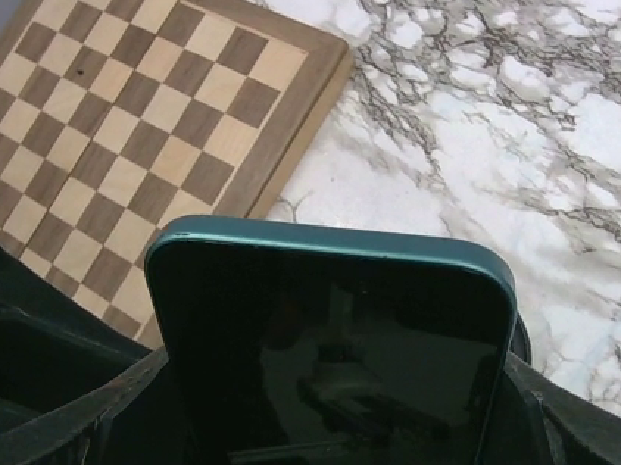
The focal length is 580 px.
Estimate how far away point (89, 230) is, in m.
0.411
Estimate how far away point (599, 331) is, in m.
0.340
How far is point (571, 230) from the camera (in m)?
0.356
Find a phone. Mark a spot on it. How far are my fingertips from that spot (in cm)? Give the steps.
Where the fingertips would meet: pixel (336, 356), depth ≈ 14.9 cm
Phone: pixel (337, 353), depth ≈ 11.9 cm
Ahead = object depth − fingertip depth = 11.9 − 14.9 = -3.0 cm
Right of the fingertips ≈ 0.1 cm
Down from the fingertips ≈ -0.4 cm
Straight-line distance = √(ahead² + right² + down²) = √((-3.0)² + 0.1² + (-0.4)²) = 3.0 cm
